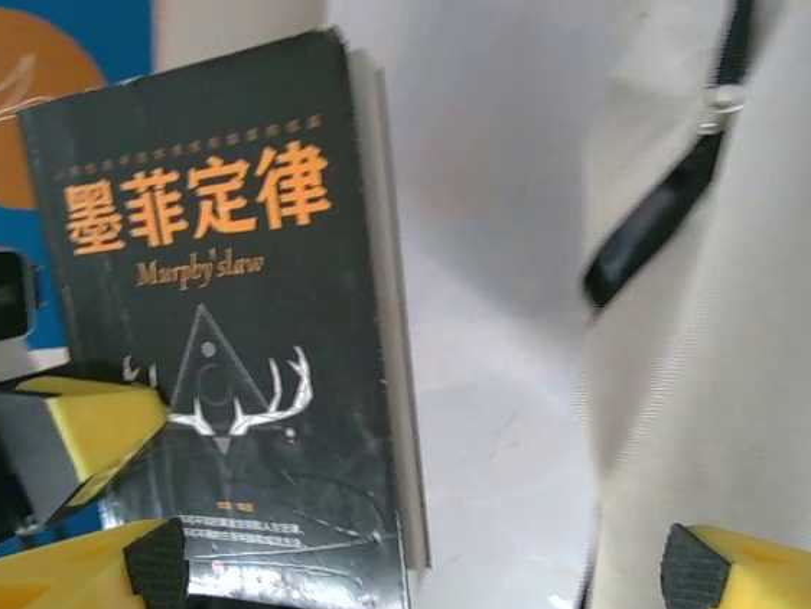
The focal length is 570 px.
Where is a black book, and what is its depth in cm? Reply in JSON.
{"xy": [215, 198], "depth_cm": 20.2}
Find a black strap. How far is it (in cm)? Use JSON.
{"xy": [661, 212], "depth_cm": 20.9}
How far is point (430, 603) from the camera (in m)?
0.429
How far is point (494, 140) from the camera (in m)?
0.331
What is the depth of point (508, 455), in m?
0.343
